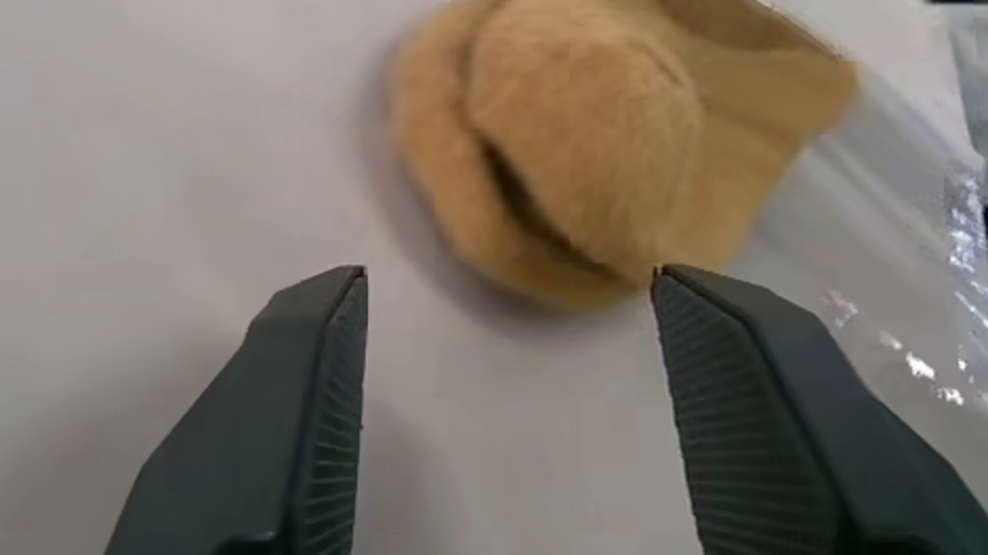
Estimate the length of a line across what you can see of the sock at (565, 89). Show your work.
True span ≈ 9.4 cm
Edges: (454, 2), (745, 231)
Span in the image = √((745 − 454)² + (231 − 2)²) = 370 px
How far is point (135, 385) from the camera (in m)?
0.104
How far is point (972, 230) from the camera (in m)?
0.300
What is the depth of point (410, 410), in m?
0.123
